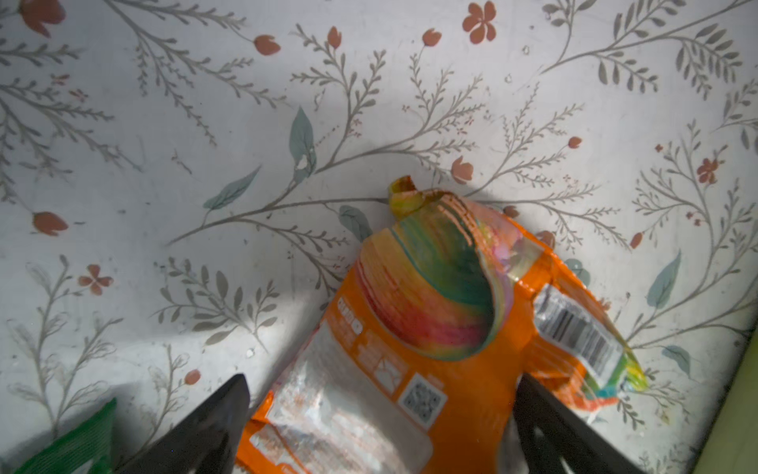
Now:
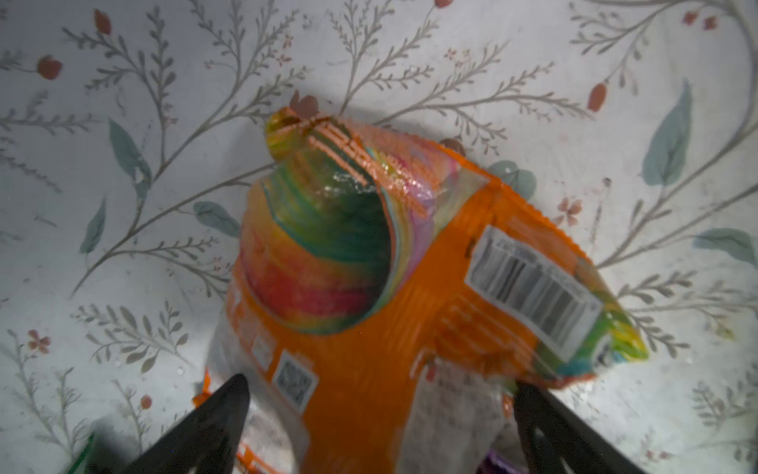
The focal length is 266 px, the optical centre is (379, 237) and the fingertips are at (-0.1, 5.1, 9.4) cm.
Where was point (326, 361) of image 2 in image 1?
[454, 382]
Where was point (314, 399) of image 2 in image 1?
[442, 415]
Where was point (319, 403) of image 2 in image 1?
[445, 418]
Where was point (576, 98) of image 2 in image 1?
[626, 236]
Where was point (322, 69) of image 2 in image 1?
[485, 150]
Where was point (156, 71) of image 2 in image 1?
[360, 92]
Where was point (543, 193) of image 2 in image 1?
[592, 289]
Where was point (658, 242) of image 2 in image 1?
[644, 344]
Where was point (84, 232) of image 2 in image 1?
[219, 190]
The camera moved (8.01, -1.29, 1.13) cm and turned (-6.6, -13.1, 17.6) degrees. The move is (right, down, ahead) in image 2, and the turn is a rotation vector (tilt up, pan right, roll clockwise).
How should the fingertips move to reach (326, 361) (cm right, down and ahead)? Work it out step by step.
Same point in image 1: (454, 382)
Lens distortion: small
Corrected for the turn = (454, 382) rotated by (6.6, 13.1, -17.6) degrees = (559, 319)
Parallax in x = 559 − 326 = 233 px
Pixels from centre = 559 − 379 = 180 px
Depth = (focal length × move right − pixels from centre × move ahead) / parallax = (266 × 8.01 − 180 × 1.13) / 233 = (2130.66 − 203.4) / 233 = 1927.26 / 233 = 8.3 cm
Right of the camera ≈ -1.6 cm
Down from the camera ≈ 3.6 cm
Offset = (right, down, depth) − fingertips = (-1.6, 3.6, 8.3) − (-0.1, 5.1, 9.4) = (-1.5, -1.5, -1.1) cm
Between the fingers? no
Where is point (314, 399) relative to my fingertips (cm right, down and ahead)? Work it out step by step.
Same point in image 1: (442, 415)
Lens distortion: small
Corrected for the turn = (442, 415) rotated by (6.6, 13.1, -17.6) degrees = (554, 353)
Parallax in x = 554 − 314 = 240 px
Pixels from centre = 554 − 379 = 175 px
Depth = (focal length × move right − pixels from centre × move ahead) / parallax = (266 × 8.01 − 175 × 1.13) / 240 = (2130.66 − 197.75) / 240 = 1932.91 / 240 = 8.1 cm
Right of the camera ≈ -2.0 cm
Down from the camera ≈ 4.6 cm
Offset = (right, down, depth) − fingertips = (-2.0, 4.6, 8.1) − (-0.1, 5.1, 9.4) = (-1.9, -0.5, -1.3) cm
Between the fingers? maybe
